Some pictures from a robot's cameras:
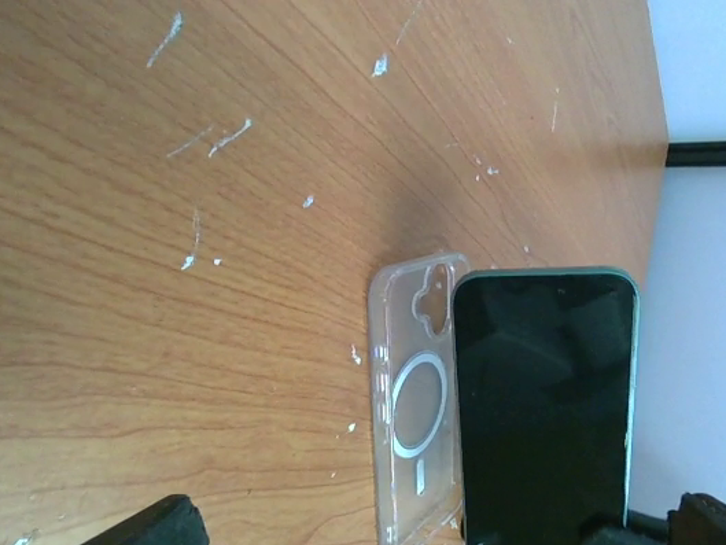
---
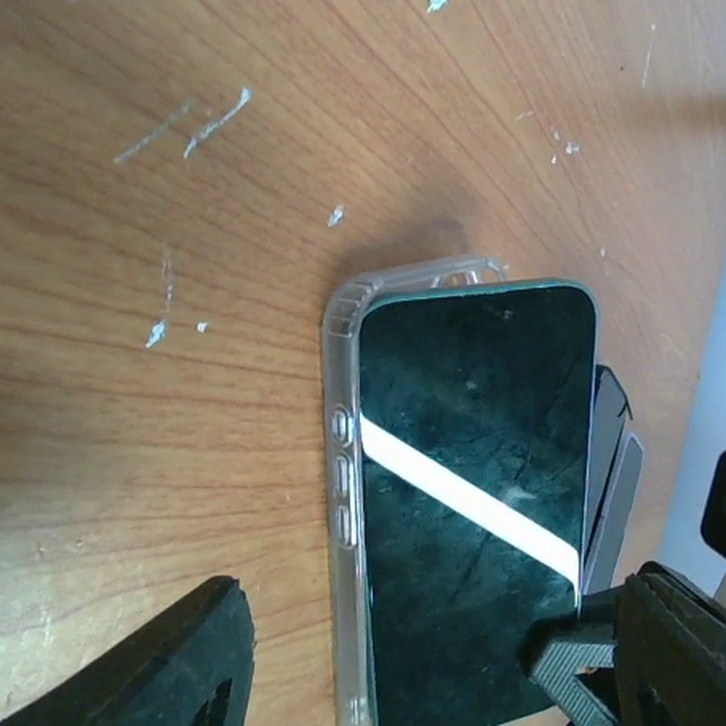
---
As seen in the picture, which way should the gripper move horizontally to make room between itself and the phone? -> left
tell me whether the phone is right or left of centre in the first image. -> right
